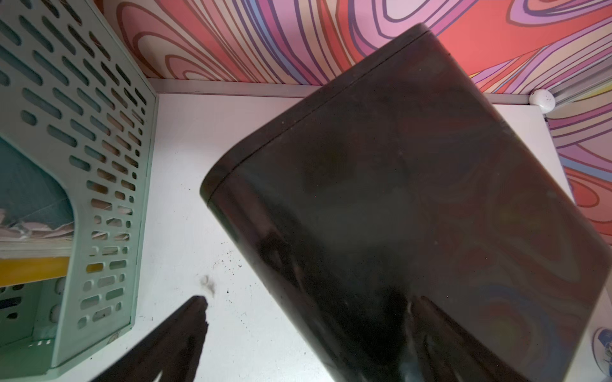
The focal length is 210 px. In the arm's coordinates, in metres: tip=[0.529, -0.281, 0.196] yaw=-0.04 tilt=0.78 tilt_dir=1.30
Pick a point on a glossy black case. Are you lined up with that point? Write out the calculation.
Glossy black case: at (385, 203)
Where the gripper would land, going straight down: (306, 308)
Offset right in the picture ≈ 0.040 m
Offset up in the picture ≈ 0.046 m
Picture right, in the arm's axes = (cos(yaw), sin(yaw)) = (cos(-0.04), sin(-0.04)) = (0.999, -0.040)
Picture up, in the arm's axes = (-sin(yaw), cos(yaw)) = (0.040, 0.999)
Move = offset right * picture right + offset up * picture up = 0.040 * (0.999, -0.040) + 0.046 * (0.040, 0.999) = (0.042, 0.044) m
Goal = tip + move = (0.529, -0.281) + (0.042, 0.044) = (0.571, -0.237) m
Distance to move = sqrt(0.042^2 + 0.044^2) = 0.061 m
Lined up (within 0.02 m)? 0.061 >= 0.02, so no
